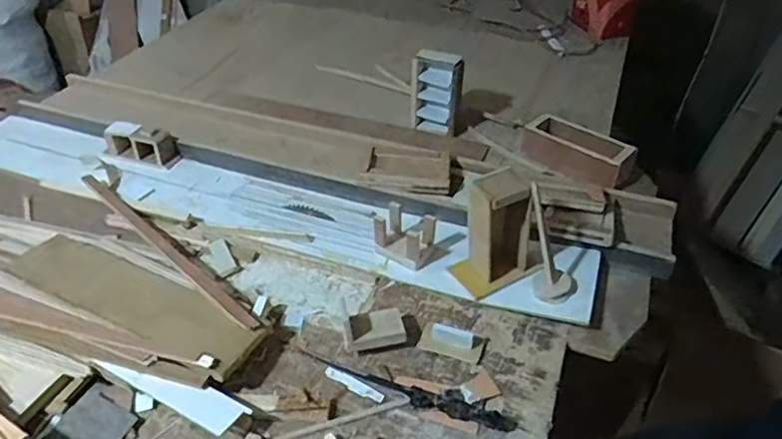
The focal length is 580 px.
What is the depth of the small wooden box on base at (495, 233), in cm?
82.8
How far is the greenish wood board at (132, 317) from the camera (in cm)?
79.5
